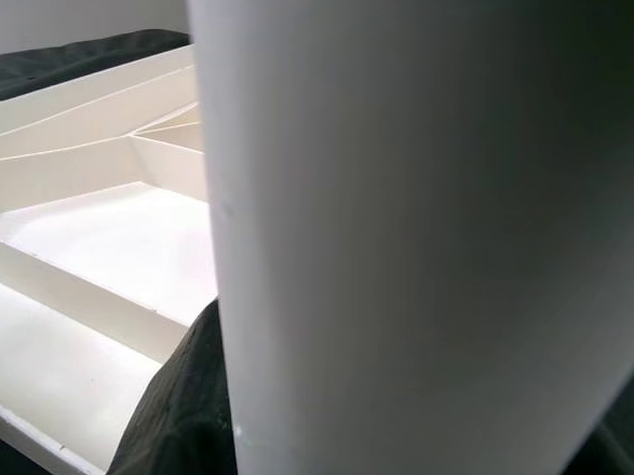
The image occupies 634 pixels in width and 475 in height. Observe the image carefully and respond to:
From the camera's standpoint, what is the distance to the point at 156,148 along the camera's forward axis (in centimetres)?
26.7

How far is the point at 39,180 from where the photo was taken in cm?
25.8

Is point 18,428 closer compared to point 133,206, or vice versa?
point 18,428

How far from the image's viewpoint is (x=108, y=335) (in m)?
0.169

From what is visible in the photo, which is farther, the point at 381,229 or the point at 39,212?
the point at 39,212

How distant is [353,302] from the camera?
5.1 centimetres

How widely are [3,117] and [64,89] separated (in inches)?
2.18

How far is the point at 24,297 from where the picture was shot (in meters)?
0.197

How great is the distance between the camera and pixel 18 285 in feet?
0.654

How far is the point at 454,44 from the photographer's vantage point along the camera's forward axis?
0.128 feet

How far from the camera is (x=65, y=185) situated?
264 mm

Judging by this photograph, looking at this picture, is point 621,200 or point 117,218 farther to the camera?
point 117,218

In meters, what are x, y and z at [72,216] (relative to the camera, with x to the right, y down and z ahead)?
(-0.141, -0.012, 0.248)

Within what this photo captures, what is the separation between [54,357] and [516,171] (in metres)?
0.174

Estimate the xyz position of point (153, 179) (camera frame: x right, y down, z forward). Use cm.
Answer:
(-10.3, -3.7, 27.3)

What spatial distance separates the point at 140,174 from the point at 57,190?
49 mm

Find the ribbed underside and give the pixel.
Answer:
[81,250]
